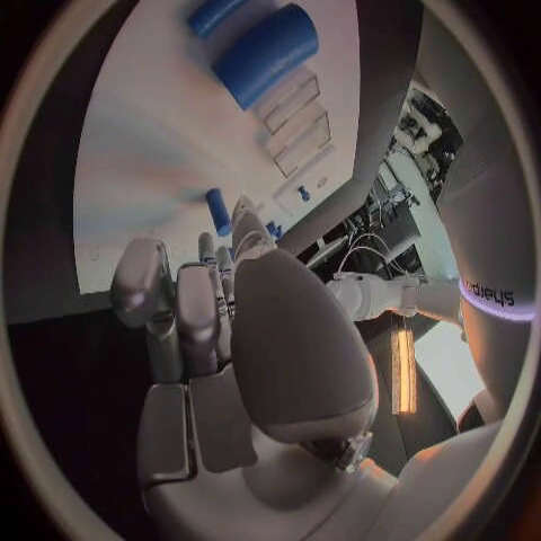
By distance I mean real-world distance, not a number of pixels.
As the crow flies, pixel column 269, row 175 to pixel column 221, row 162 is 2.7 inches.
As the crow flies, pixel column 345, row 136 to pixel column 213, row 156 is 7.2 inches.
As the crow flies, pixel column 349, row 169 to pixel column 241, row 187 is 9.4 inches.
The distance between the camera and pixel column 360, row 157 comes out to 9.3 inches.
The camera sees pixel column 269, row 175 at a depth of 6.8 inches.
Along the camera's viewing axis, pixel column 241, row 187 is 6.5 inches out.
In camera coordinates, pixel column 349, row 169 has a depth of 10.3 inches.
